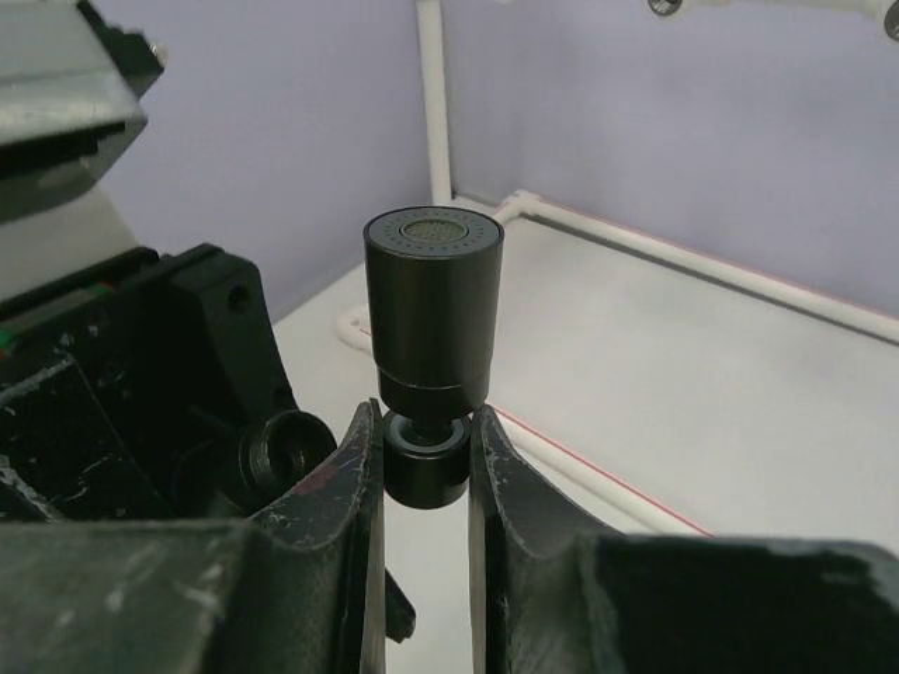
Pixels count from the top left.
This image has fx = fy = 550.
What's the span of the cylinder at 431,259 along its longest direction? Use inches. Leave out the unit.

1.8

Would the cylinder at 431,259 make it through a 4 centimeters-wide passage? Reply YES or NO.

YES

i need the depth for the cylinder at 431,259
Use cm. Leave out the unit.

9.9

